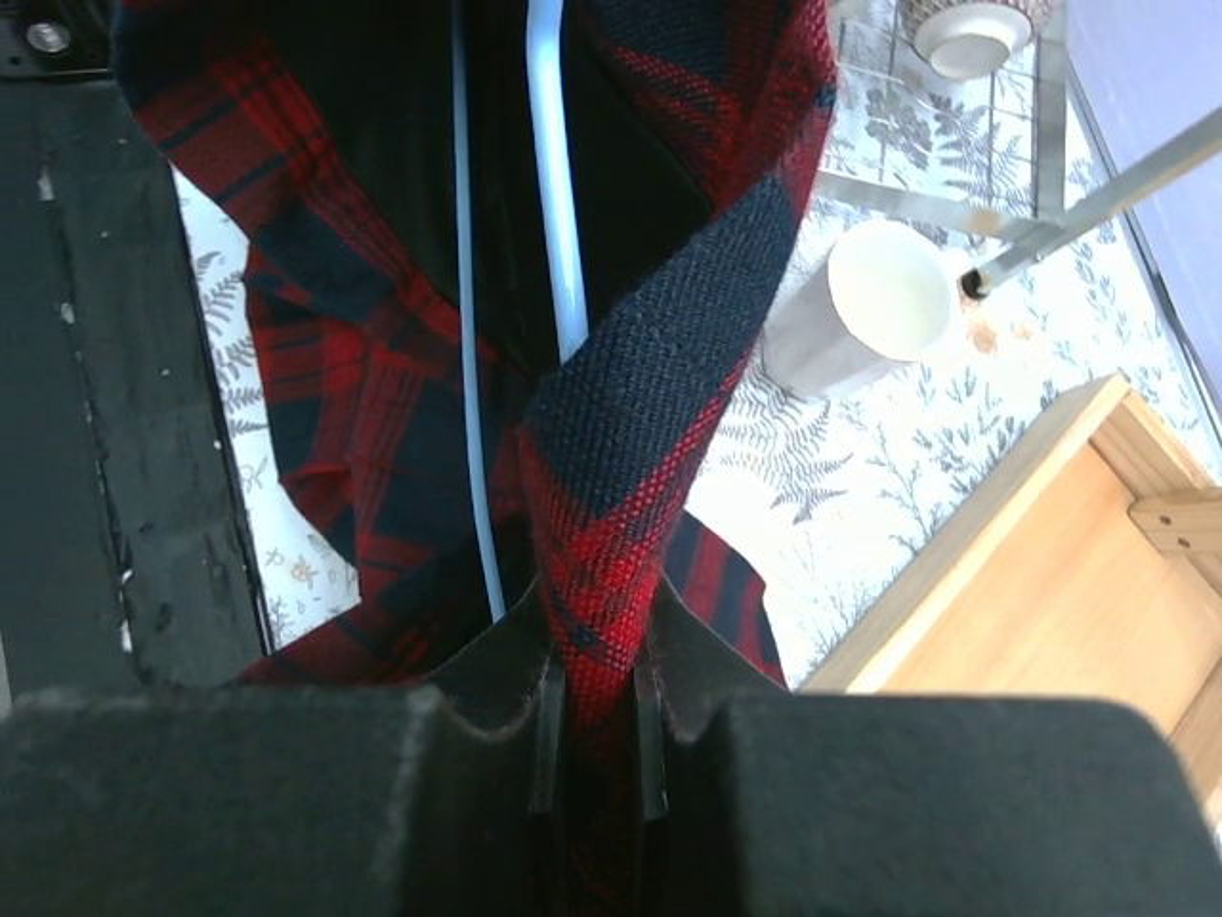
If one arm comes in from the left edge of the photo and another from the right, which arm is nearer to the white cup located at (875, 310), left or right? right
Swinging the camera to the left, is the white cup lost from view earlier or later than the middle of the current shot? earlier
